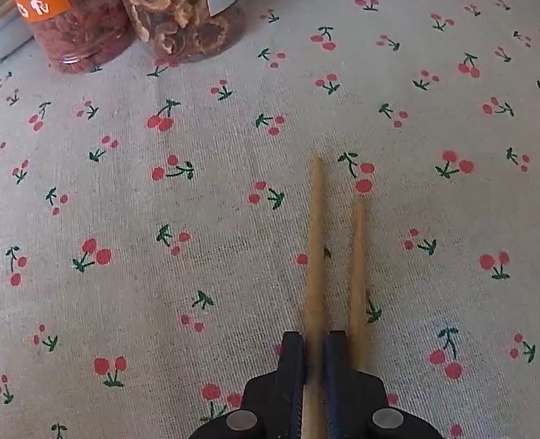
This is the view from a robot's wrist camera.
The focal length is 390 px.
How far off is the surface at 328,190 from whoever took this picture? Tell me briefly.
Estimated at 0.148 metres.
Please give distance of the surface at 107,399 from the surface at 328,190. Tell me briefly.
It comes to 0.115 metres.
Please report the distance between the lens and the surface at 102,32. Tell me briefly.
About 0.170 metres from the camera.
